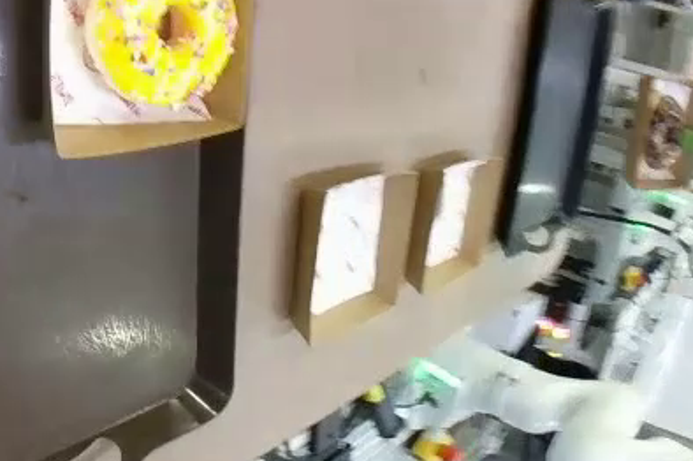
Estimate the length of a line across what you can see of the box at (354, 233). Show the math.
Real size ≈ 15.3 cm
Edge pixels: (347, 332), (359, 167)
Size in the image = √((359 - 347)² + (332 - 167)²) = 165 px
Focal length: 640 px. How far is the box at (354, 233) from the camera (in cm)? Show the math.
Distance from the camera = focal length × real size / size in the image = 640 × 15.3 / 165 = 59.3 cm
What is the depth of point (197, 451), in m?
0.525
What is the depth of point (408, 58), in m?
0.548
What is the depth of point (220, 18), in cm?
32.9
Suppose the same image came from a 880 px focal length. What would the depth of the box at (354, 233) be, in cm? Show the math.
Distance from the camera = focal length × real size / size in the image = 880 × 15.3 / 165 = 81.6 cm
